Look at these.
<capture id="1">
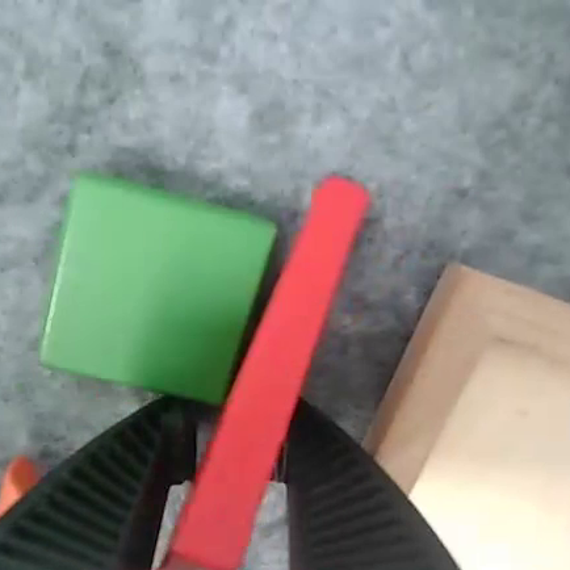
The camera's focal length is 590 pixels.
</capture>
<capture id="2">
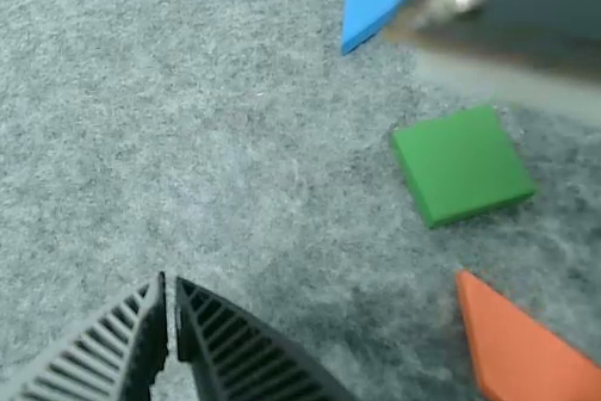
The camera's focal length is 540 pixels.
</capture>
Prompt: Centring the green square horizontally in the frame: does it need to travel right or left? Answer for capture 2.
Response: Left

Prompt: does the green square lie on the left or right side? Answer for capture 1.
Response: Left

